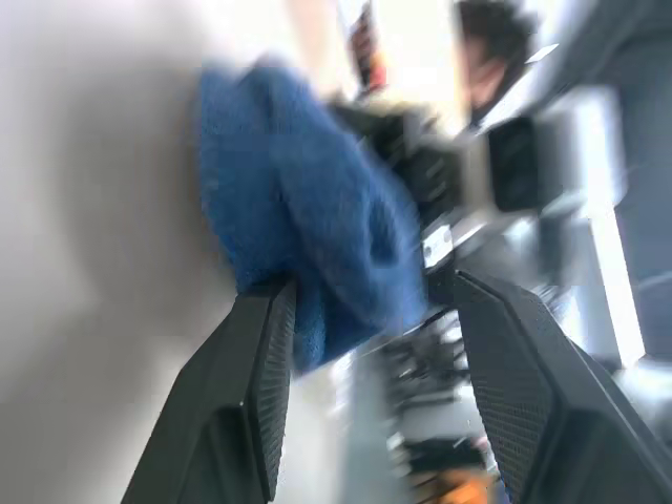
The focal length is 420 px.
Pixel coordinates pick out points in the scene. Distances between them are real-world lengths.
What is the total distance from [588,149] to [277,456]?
0.147 m

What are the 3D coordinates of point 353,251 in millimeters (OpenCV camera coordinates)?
(4, 0, 90)

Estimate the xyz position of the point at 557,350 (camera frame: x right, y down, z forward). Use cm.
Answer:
(3.6, 1.6, 6.6)

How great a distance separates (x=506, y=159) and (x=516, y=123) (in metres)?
0.014

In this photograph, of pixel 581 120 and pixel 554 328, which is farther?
pixel 581 120

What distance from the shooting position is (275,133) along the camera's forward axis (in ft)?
0.332

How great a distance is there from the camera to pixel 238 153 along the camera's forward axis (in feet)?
0.325

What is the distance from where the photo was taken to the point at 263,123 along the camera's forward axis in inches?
4.11

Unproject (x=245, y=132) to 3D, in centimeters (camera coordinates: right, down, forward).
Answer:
(-2.2, -3.0, 10.2)

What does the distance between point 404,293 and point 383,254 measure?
1.1 cm

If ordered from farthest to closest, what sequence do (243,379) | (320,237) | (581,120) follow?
1. (581,120)
2. (320,237)
3. (243,379)

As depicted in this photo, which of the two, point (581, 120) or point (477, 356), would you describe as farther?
point (581, 120)

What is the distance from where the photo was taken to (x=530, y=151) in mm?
155

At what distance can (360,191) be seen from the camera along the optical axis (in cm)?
9.2

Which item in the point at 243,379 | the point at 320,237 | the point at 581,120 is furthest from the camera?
the point at 581,120

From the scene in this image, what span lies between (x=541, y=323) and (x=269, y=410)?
1.93 inches

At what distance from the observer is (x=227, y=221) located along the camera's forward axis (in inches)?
3.75

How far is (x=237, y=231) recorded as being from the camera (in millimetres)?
96

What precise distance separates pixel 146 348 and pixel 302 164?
0.172 feet

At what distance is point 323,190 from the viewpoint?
0.092 metres

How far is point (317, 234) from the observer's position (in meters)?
0.090

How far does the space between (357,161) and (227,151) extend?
3.1cm

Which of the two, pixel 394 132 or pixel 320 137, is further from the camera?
pixel 394 132
